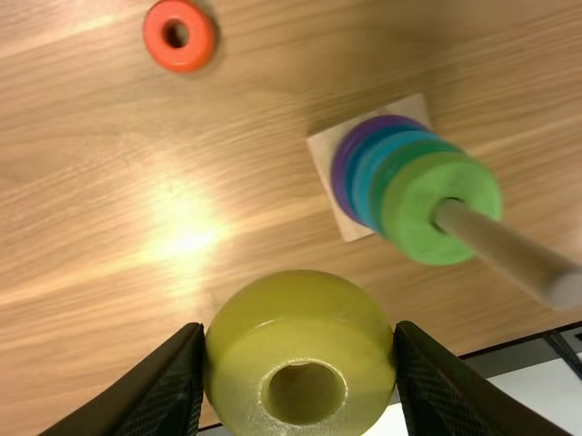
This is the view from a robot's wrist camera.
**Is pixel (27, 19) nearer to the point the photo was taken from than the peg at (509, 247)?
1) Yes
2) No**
2

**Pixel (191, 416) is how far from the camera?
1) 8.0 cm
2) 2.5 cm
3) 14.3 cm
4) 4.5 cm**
1

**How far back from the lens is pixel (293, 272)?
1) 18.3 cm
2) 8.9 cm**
2

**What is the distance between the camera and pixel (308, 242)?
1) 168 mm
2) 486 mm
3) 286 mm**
3

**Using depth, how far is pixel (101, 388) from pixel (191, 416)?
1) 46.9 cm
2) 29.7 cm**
2

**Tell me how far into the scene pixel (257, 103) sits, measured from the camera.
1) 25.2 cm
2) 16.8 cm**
1

